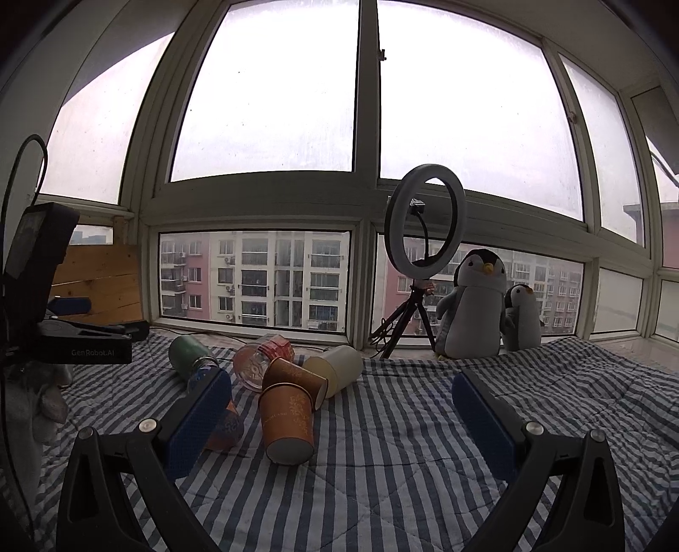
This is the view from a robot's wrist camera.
Is point 410,280 nearer than 30 centimeters to the camera or not? Write 1 for yes and 0 for no.
0
Measure point 469,176 to the striped quilt near 403,467, straight line. Answer in centimetres.
77.1 centimeters.
depth from camera for point 520,237
Answer in centimetres.
64.1 centimeters.
Which is nearer to the camera, would you say: point 491,408 or point 432,99?
Point 491,408.
Let me know the depth of point 469,176. Answer in centimetres.
67.1 centimeters.
